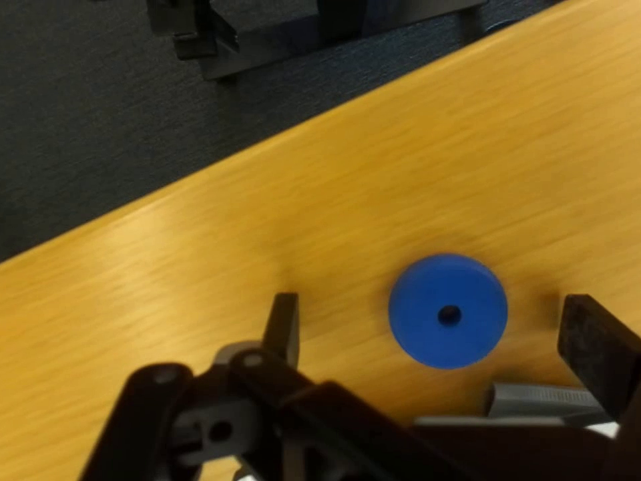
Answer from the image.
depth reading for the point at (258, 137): 114.2 cm
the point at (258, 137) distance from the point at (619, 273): 104.3 cm
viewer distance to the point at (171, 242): 16.1 cm
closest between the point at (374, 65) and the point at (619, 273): the point at (619, 273)
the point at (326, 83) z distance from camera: 110.3 cm
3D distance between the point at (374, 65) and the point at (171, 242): 101.8 cm
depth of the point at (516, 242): 15.7 cm
